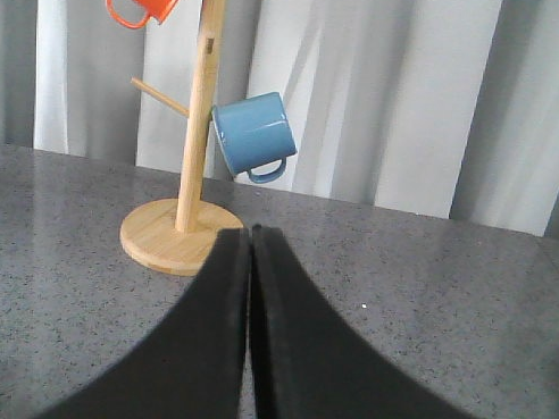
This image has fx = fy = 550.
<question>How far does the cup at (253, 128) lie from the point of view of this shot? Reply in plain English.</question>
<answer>Relative to the camera, the cup at (253, 128) sits at a depth of 518 millimetres.</answer>
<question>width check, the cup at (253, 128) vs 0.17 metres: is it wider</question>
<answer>No</answer>
